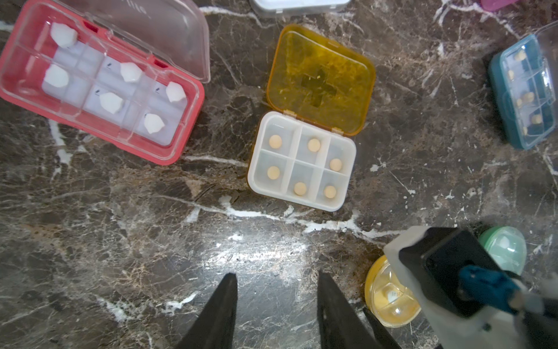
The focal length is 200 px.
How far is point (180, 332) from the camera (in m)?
0.17
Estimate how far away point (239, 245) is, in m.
0.18
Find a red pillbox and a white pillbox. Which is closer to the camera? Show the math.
Red pillbox: at (100, 84), depth ~ 14.2 cm
White pillbox: at (302, 160), depth ~ 19.0 cm
Comparison: 14.2 < 19.0
Closer to the camera: red pillbox
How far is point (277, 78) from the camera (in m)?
0.18
